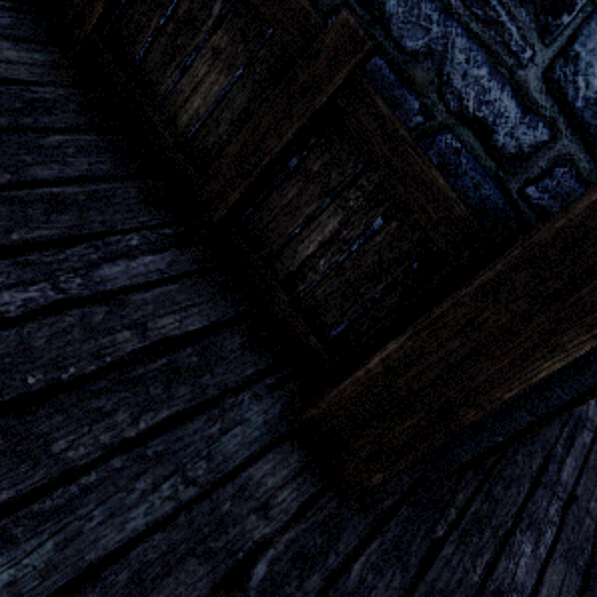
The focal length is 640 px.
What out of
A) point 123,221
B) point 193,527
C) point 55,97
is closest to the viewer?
point 193,527

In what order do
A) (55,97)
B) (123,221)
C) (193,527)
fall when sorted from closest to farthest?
(193,527) < (123,221) < (55,97)

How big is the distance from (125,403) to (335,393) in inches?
28.2

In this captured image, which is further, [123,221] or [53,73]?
[53,73]

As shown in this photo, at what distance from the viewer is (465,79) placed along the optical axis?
2103mm

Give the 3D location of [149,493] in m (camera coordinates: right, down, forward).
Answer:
(-0.43, 0.58, 2.01)

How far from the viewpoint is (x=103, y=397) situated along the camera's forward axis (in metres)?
2.11

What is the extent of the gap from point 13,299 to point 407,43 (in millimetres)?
1535

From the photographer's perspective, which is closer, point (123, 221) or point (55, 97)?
point (123, 221)

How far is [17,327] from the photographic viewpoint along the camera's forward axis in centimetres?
208

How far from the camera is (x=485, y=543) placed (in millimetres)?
2840

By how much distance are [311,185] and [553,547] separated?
2259mm

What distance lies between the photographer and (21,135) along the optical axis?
2.57 m

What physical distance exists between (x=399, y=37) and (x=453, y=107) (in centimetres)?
32

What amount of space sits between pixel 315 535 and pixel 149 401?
0.75 metres

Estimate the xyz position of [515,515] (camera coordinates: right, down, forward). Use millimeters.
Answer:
(1110, 1097, 3115)

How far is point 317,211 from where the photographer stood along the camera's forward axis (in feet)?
8.36

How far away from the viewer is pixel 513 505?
10.4 ft

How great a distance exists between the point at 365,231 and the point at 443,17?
803 mm

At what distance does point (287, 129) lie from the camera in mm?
2446

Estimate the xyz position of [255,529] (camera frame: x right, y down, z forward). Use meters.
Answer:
(-0.12, 0.76, 2.15)

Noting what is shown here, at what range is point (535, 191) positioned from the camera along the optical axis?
2049 millimetres
